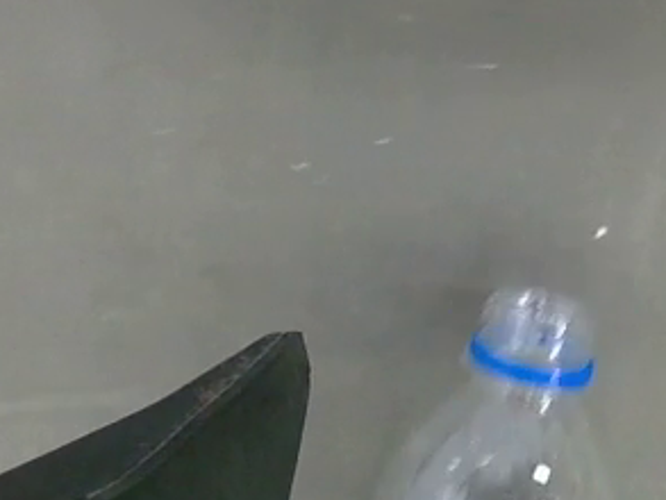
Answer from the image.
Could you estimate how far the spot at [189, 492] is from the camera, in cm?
Around 9.7 centimetres.
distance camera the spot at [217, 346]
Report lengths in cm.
Estimated at 26.5 centimetres.
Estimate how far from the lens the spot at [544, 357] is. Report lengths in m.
I'd estimate 0.242 metres.
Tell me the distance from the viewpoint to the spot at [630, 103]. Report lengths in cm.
The camera is 22.4 centimetres from the spot at [630, 103].
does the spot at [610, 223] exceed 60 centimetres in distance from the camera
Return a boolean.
False
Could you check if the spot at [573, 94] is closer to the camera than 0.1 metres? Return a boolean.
False
